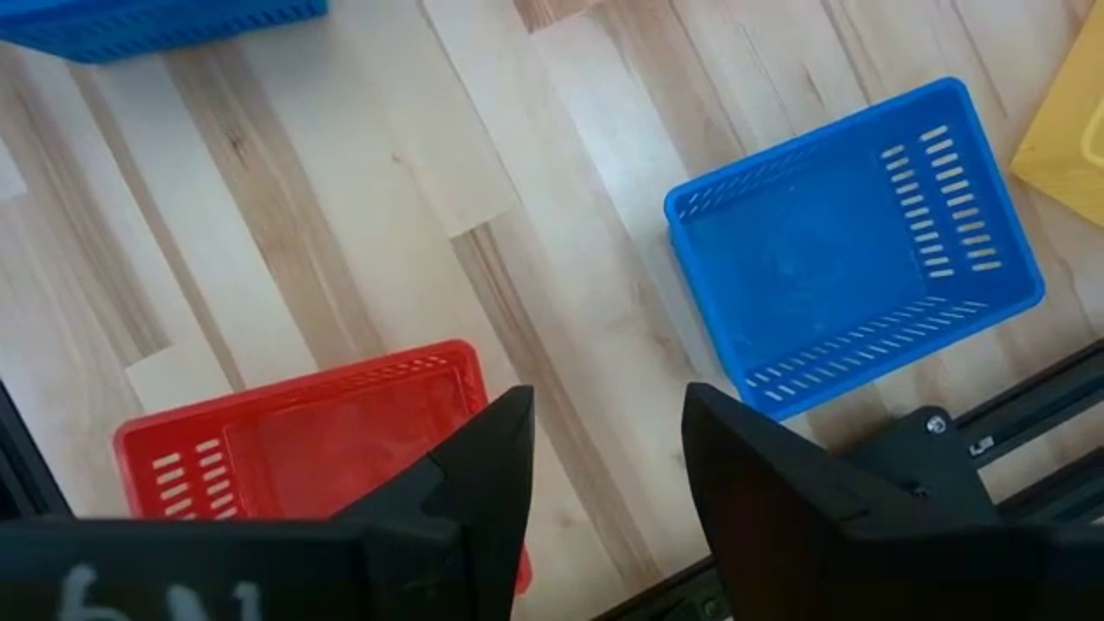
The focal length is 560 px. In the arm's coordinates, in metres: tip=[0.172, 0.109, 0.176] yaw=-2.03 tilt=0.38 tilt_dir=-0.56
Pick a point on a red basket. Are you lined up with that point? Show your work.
Red basket: pixel (311, 451)
Going straight down, the gripper lands at: (565, 355)
Gap right in the picture ≈ -0.134 m
Gap up in the picture ≈ -0.049 m
Picture right, in the arm's axes = (cos(yaw), sin(yaw)) = (cos(-2.03), sin(-2.03)) = (-0.443, -0.896)
Picture up, in the arm's axes = (-sin(yaw), cos(yaw)) = (0.896, -0.443)
Move = gap right · picture right + gap up · picture up = -0.134 · (-0.443, -0.896) + (-0.049) · (0.896, -0.443) = (0.015, 0.142) m
Target = tip + move = (0.172, 0.109) + (0.015, 0.142) = (0.187, 0.251) m
Distance to move = √(0.015² + 0.142²) = 0.143 m
Lined up (within 0.02 m)? 0.143 ≥ 0.02, so no
